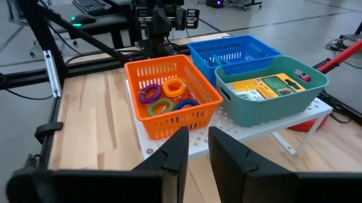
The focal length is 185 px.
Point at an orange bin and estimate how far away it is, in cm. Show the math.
Position in the image: (181, 119)
Opposite edges: (131, 104), (213, 86)
Size in pixels = √((213 - 131)² + (104 - 86)²) = 84 px
Physical size ≈ 11.5 cm
Depth = focal length × physical size / size in pixels = 185 × 11.5 / 84 = 25.3 cm
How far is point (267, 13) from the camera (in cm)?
423.4
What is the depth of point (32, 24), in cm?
52.5
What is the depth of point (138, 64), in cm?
32.8
